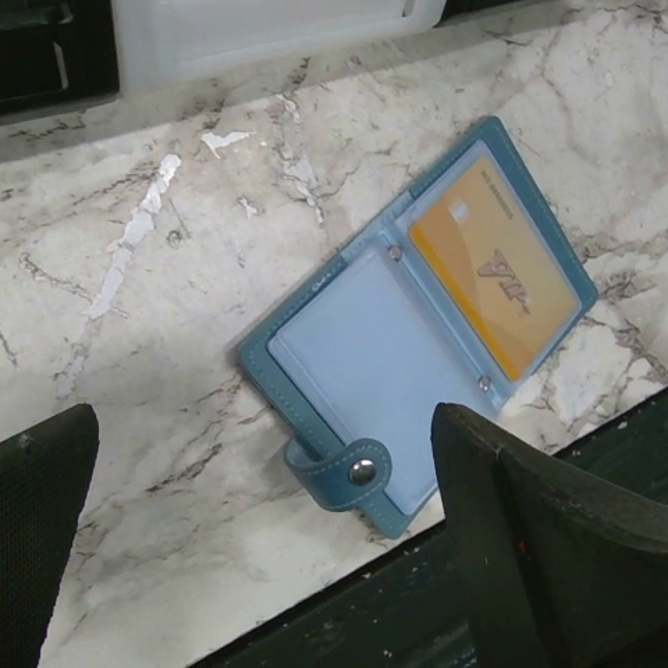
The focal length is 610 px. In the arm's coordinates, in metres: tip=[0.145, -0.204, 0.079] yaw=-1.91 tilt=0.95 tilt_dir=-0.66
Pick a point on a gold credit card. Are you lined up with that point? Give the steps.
Gold credit card: at (473, 235)
Going straight down, the gripper lands at: (189, 395)
Error right in the picture ≈ 0.118 m
Error up in the picture ≈ 0.064 m
Picture right, in the arm's axes = (cos(yaw), sin(yaw)) = (cos(-1.91), sin(-1.91)) = (-0.333, -0.943)
Picture up, in the arm's axes = (-sin(yaw), cos(yaw)) = (0.943, -0.333)
Move = error right * picture right + error up * picture up = 0.118 * (-0.333, -0.943) + 0.064 * (0.943, -0.333) = (0.021, -0.133) m
Goal = tip + move = (0.145, -0.204) + (0.021, -0.133) = (0.166, -0.337) m
Length of the move = sqrt(0.021^2 + (-0.133)^2) = 0.135 m
Lined up (within 0.02 m)? 0.135 >= 0.02, so no
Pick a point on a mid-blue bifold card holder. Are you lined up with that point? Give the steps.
Mid-blue bifold card holder: at (433, 313)
Going straight down, the gripper lands at: (189, 395)
Error right in the picture ≈ 0.099 m
Error up in the picture ≈ 0.031 m
Picture right, in the arm's axes = (cos(yaw), sin(yaw)) = (cos(-1.91), sin(-1.91)) = (-0.333, -0.943)
Picture up, in the arm's axes = (-sin(yaw), cos(yaw)) = (0.943, -0.333)
Move = error right * picture right + error up * picture up = 0.099 * (-0.333, -0.943) + 0.031 * (0.943, -0.333) = (-0.004, -0.104) m
Goal = tip + move = (0.145, -0.204) + (-0.004, -0.104) = (0.141, -0.308) m
Length of the move = sqrt((-0.004)^2 + (-0.104)^2) = 0.104 m
Lined up (within 0.02 m)? 0.104 >= 0.02, so no
